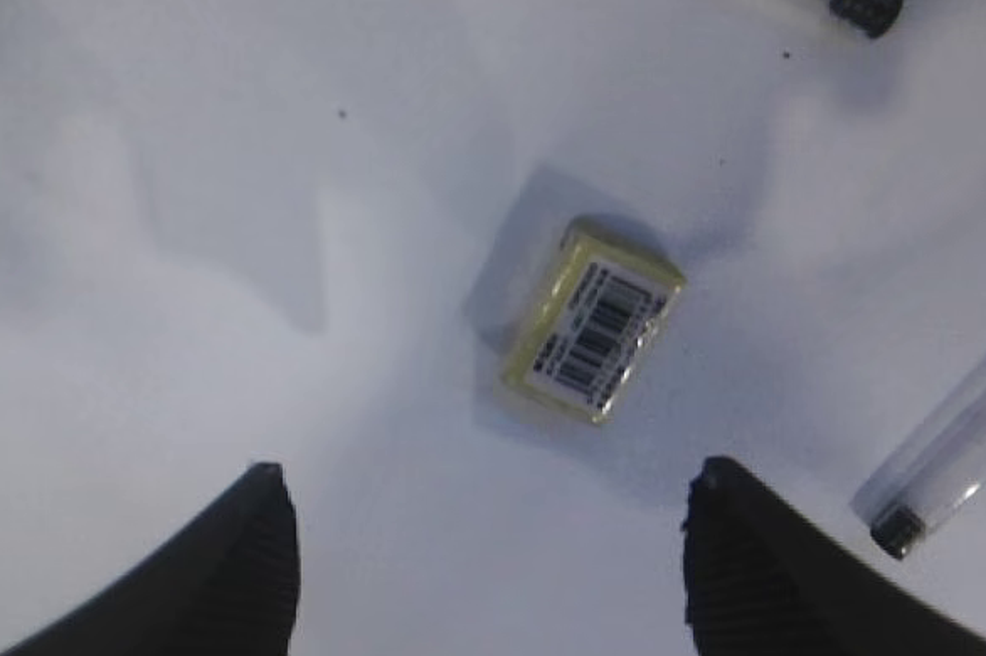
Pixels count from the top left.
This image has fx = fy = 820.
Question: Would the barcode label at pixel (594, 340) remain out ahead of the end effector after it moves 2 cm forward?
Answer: yes

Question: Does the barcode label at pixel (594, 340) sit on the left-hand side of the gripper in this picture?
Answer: no

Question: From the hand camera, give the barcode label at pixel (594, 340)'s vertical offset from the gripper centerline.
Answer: up by 0.7 cm

